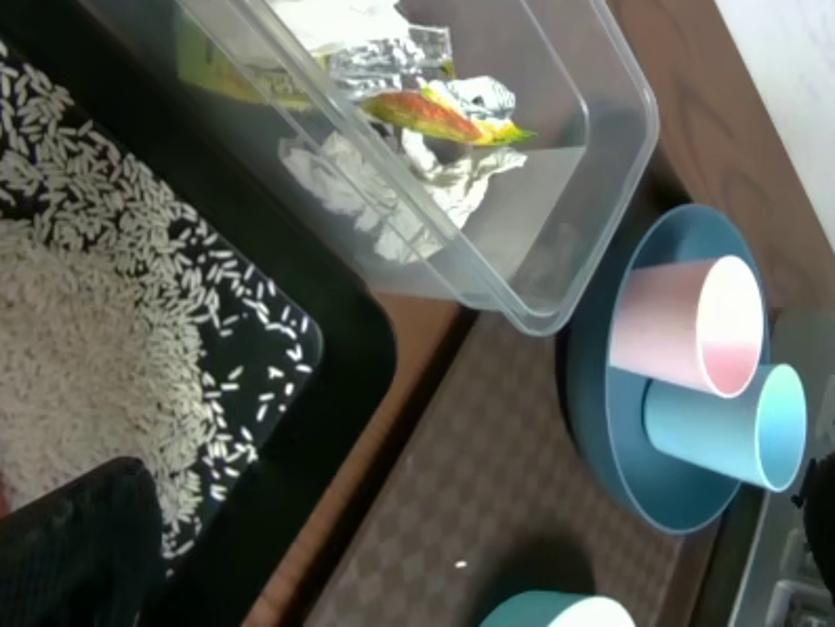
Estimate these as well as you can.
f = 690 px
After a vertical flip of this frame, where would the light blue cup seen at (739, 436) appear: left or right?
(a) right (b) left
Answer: (a) right
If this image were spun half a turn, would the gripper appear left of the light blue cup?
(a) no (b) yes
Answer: (a) no
